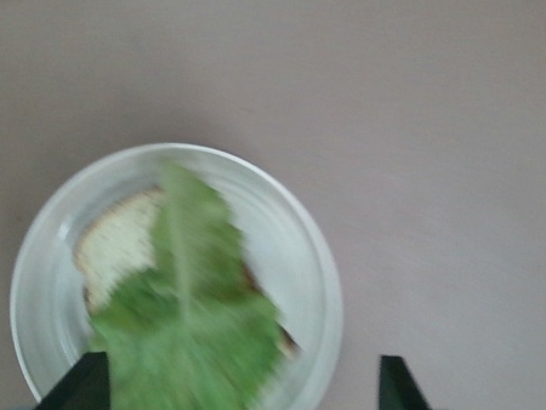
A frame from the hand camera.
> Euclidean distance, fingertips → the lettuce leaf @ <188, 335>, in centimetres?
11.5 centimeters
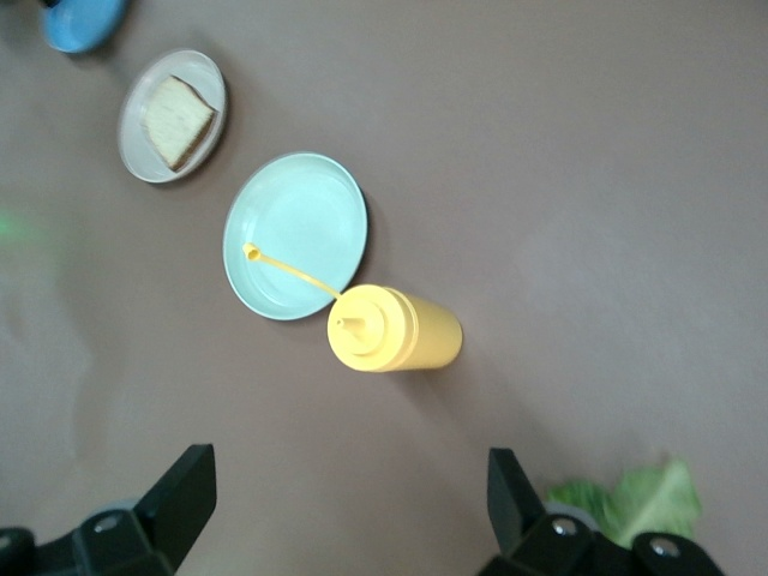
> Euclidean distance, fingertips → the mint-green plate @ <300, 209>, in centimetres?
43.9 centimeters
